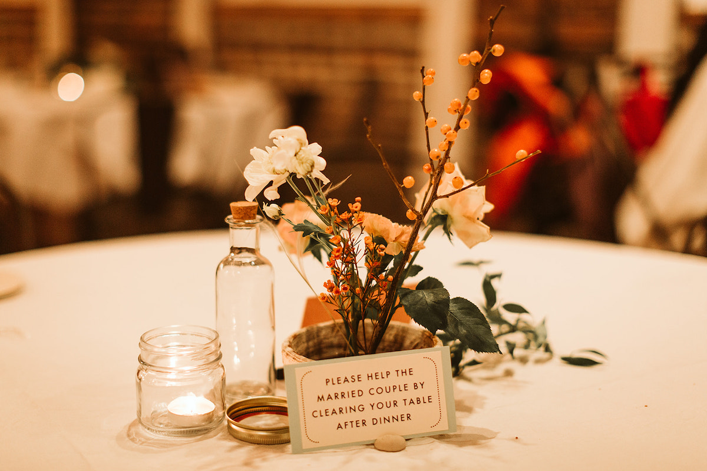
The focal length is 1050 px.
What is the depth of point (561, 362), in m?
1.061
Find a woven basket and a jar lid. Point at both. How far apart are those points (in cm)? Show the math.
Woven basket: at (336, 342), depth ≈ 95.5 cm
Jar lid: at (259, 420), depth ≈ 90.3 cm
Offset across the image ≈ 9.0 cm
Depth offset = 95.5 − 90.3 = 5.2 cm
Total distance = √(offset across the image² + depth offset²) = √(9.0² + 5.2²) = 10.4 cm
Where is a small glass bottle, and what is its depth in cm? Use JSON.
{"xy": [245, 308], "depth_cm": 98.2}
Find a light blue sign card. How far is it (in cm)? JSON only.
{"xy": [369, 398], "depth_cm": 85.8}
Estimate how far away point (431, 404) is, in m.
0.869
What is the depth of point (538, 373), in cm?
103.0
